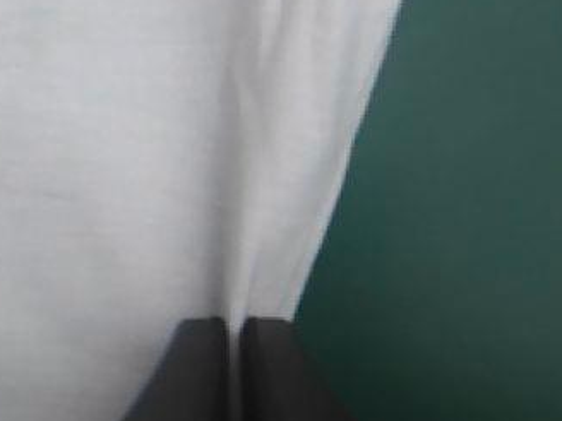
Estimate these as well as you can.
Query: Depth reading at pixel (x=501, y=142)?
Result: 5.2 inches
Query: Please report the distance between the lens and pixel (x=95, y=269).
Result: 5.1 inches
Query: Pixel (x=477, y=177): more than 7 inches from the lens or not? Return a boolean.
Result: false
Query: How far does pixel (x=189, y=118) lie from the point of view of this shot?
Result: 5.2 inches
Query: Distance between pixel (x=501, y=142) and pixel (x=117, y=89) please
Result: 2.4 inches
Query: Estimate the distance from the camera to pixel (x=228, y=148).
Result: 5.2 inches
Query: Let me know the depth of pixel (x=485, y=156).
Result: 5.2 inches
